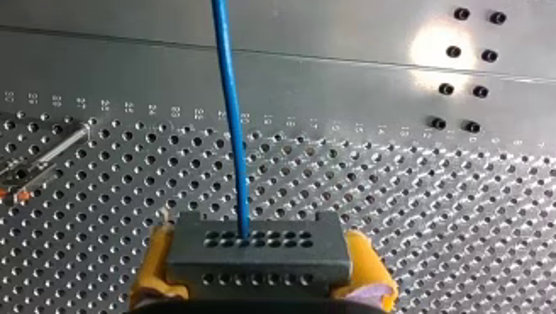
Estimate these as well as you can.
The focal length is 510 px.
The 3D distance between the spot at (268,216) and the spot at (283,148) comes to 0.065 meters.
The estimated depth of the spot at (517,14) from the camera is 0.430 meters.
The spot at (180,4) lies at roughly 0.411 meters from the camera.
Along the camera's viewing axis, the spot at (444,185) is 0.468 meters out.
